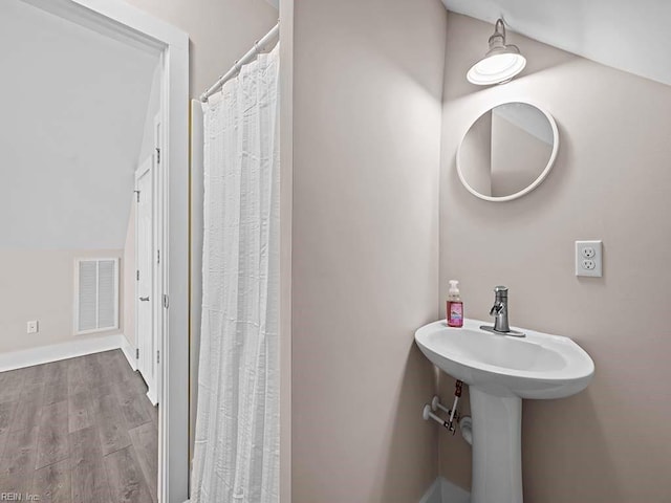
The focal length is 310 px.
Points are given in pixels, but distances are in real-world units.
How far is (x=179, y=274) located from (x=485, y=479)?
1559 millimetres

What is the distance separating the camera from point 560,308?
1210 mm

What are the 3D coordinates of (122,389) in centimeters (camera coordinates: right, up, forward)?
(-197, -127, 282)

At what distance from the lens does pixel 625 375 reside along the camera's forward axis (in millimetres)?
1074

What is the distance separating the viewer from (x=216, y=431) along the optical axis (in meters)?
1.29

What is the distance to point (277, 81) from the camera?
1.07 meters

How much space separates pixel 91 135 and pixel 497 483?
13.0ft

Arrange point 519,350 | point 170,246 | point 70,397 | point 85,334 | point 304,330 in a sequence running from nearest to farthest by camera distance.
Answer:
point 304,330 → point 519,350 → point 170,246 → point 70,397 → point 85,334

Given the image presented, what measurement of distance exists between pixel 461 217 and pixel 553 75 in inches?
25.6

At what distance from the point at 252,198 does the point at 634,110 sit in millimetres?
1392

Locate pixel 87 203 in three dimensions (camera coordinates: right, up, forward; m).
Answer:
(-2.76, 0.53, 3.39)

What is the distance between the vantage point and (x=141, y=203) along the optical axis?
3121 mm

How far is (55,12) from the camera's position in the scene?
3.93 ft

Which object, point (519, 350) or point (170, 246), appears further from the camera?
point (170, 246)

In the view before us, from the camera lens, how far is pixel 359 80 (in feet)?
3.44

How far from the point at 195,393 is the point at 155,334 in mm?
1044

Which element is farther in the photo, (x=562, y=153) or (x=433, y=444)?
(x=433, y=444)

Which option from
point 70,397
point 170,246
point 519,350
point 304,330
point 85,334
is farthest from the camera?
point 85,334

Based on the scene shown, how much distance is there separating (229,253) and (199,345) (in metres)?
0.56

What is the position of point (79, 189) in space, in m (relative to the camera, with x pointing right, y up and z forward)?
(-2.72, 0.66, 3.24)

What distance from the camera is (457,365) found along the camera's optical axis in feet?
3.29

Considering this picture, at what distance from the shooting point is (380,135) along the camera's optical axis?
3.77 ft

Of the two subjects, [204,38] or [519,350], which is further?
[204,38]
